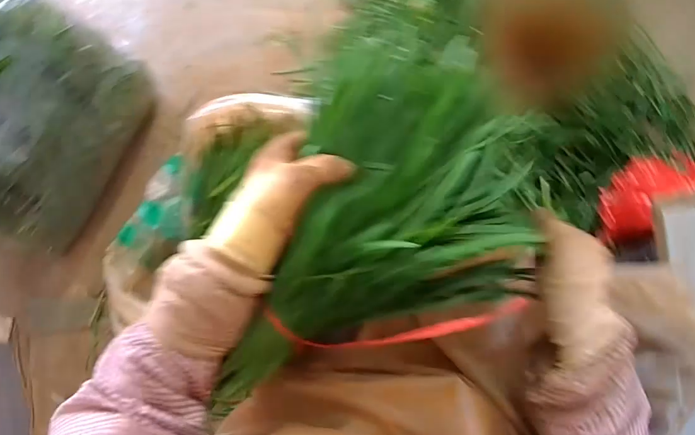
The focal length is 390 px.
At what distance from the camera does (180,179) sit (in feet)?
2.602

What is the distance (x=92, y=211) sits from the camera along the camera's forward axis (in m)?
0.805

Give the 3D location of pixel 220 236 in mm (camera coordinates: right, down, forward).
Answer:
(-96, 15, 283)

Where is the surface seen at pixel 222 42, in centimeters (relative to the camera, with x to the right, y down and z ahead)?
(-34.4, -50.8, 99.4)

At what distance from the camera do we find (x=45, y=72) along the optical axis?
0.537m

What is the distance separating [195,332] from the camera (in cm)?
27.9

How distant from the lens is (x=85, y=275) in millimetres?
819

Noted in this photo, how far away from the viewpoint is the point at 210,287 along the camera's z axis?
0.898 ft

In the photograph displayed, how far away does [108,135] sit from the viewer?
0.734 metres

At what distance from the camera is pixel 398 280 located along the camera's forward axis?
1.014 feet

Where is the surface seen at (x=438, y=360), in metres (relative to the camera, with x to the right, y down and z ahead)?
(0.099, 0.144, 0.371)

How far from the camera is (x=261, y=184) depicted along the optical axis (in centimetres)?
30.1

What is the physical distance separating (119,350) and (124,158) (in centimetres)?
69.3
